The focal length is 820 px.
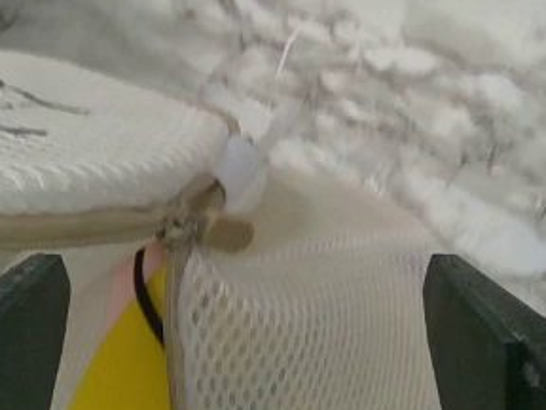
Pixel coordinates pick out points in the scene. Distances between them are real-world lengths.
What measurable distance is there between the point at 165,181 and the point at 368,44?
0.698 ft

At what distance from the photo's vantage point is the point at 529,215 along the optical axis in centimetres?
35.3

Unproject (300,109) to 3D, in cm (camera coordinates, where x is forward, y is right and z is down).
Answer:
(39.1, 1.3, -4.6)

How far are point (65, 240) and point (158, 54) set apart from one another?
25.5cm

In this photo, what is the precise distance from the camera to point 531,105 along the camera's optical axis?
0.361 m

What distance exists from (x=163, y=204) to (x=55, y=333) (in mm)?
61

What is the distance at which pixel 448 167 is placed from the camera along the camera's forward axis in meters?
0.366

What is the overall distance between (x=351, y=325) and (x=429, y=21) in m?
0.193

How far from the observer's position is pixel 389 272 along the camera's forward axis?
0.888 feet

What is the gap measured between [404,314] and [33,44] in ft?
0.894

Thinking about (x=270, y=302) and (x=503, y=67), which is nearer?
(x=270, y=302)

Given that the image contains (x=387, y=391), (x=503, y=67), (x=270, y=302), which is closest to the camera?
(x=270, y=302)

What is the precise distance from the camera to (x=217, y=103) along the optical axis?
403mm

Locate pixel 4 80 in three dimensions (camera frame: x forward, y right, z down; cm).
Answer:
(22.3, -7.3, -3.4)

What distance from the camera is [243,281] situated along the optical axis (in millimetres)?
207

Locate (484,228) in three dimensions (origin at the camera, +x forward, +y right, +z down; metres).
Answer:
(0.357, 0.092, 0.010)

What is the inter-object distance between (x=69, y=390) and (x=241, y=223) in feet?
0.377

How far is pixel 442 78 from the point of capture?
14.75 inches

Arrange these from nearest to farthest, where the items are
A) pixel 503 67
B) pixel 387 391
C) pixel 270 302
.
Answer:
pixel 270 302 → pixel 387 391 → pixel 503 67

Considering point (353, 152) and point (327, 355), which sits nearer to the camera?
point (327, 355)

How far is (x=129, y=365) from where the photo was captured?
11.58 inches

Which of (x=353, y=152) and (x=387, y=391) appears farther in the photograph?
(x=353, y=152)

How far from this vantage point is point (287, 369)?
0.215m
